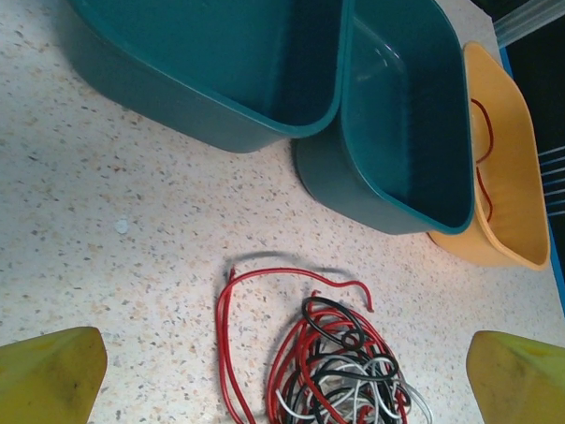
Query: How far into the scene is the orange tray at (509,178), counting from the camera?
A: 45.6 centimetres B: 146.1 centimetres C: 67.2 centimetres D: 99.1 centimetres
Result: A
Query: How far into the scene is the surface at (259,209), counting from the camera?
A: 25.5 centimetres B: 11.9 centimetres
Result: A
Query: How far into the scene is the surface at (50,133), counting from the camera?
A: 57.7 centimetres B: 18.6 centimetres C: 32.8 centimetres
Result: B
Query: How far into the scene is the surface at (172,124), counting from the camera?
A: 21.2 centimetres B: 9.7 centimetres
Result: A
Query: How far into the scene is the surface at (27,93), counting from the camera?
A: 52.1 centimetres B: 87.7 centimetres C: 18.4 centimetres D: 30.9 centimetres
Result: C
Query: How far into the scene is the surface at (59,249), counting from the camera?
A: 10.6 centimetres B: 17.7 centimetres
Result: B
